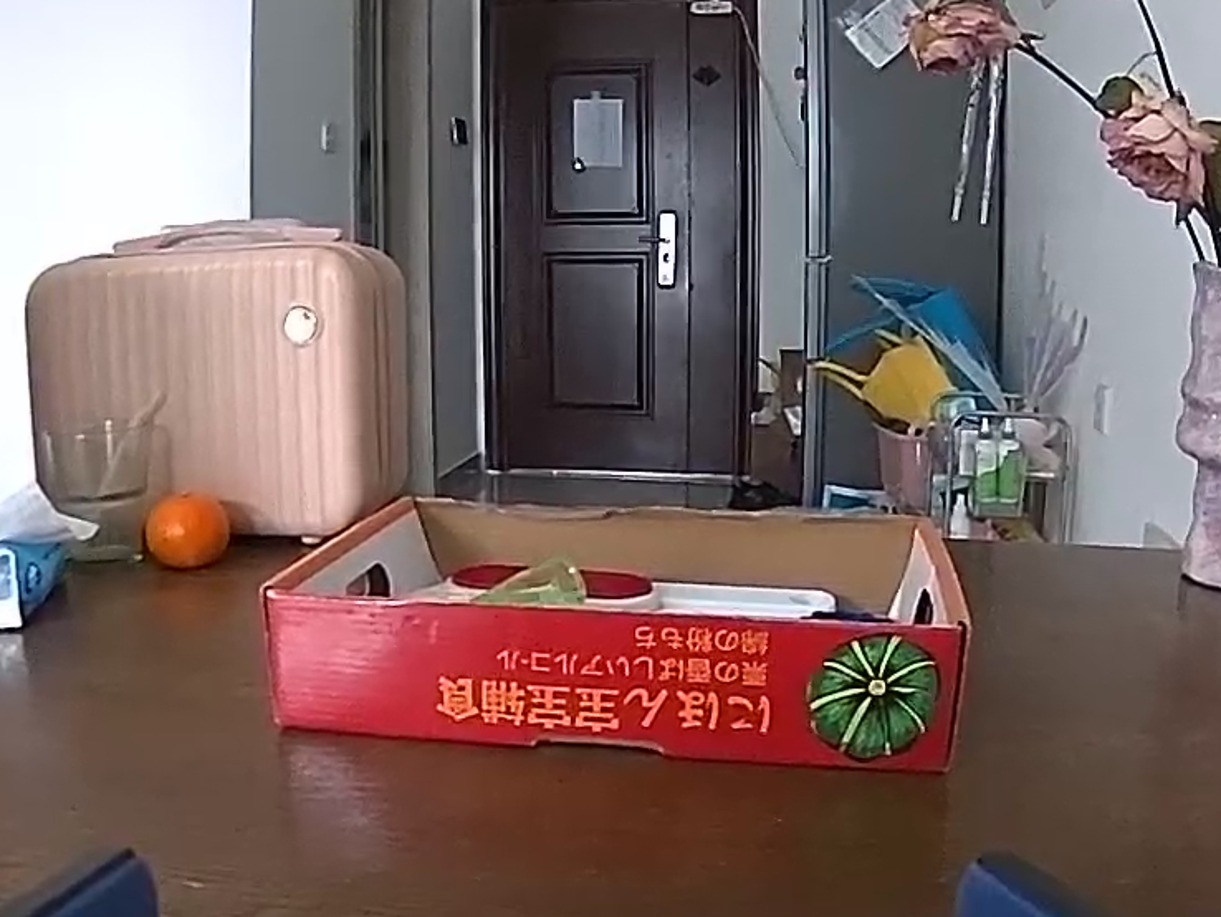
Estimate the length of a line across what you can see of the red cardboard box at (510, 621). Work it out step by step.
Physical size: about 32.4 cm
Opposite edges: (266, 607), (964, 648)
Apparent size = sqrt((964 - 266)^2 + (648 - 607)^2) = 699 px
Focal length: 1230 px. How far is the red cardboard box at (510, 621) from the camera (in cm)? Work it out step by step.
Depth = focal length * physical size / apparent size = 1230 * 32.4 / 699 = 57.0 cm
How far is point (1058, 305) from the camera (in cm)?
254.0
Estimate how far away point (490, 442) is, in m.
5.448
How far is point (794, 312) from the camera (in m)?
5.017
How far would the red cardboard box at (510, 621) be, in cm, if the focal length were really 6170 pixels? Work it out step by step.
Depth = focal length * physical size / apparent size = 6170 * 32.4 / 699 = 286.0 cm
